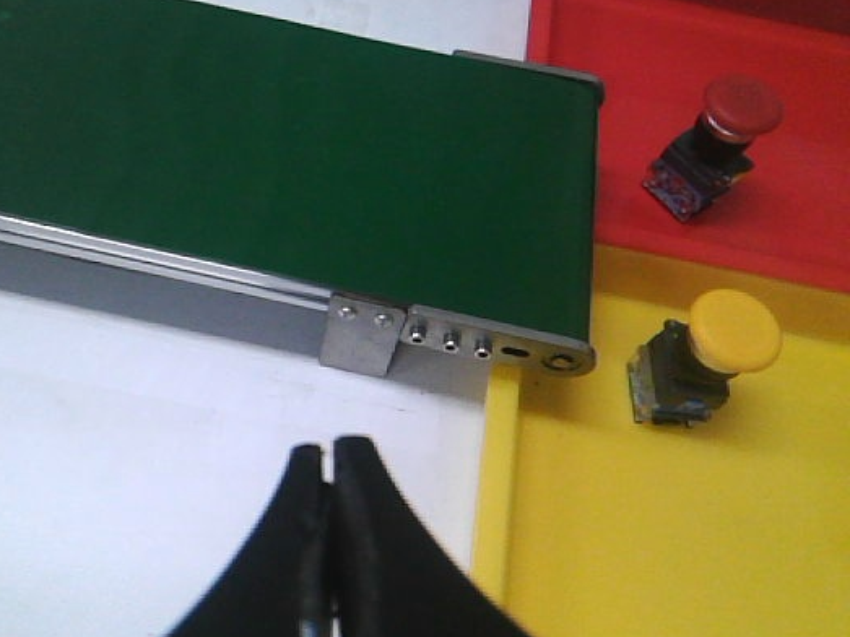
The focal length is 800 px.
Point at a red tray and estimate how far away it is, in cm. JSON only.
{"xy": [657, 12], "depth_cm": 54.1}
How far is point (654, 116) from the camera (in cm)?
49.3
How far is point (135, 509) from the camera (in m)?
0.35
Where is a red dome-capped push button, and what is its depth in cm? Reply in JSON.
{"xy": [743, 108], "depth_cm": 39.2}
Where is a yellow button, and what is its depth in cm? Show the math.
Location: (737, 335)
Opposite edges: (689, 331), (779, 331)
Apparent span = 779 - 689 = 90 px
Physical span ≈ 3.6 cm
Depth = focal length × physical span / apparent span = 800 × 3.6 / 90 = 32.0 cm
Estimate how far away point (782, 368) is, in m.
0.41
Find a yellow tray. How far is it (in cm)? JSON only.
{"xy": [675, 556], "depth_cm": 35.9}
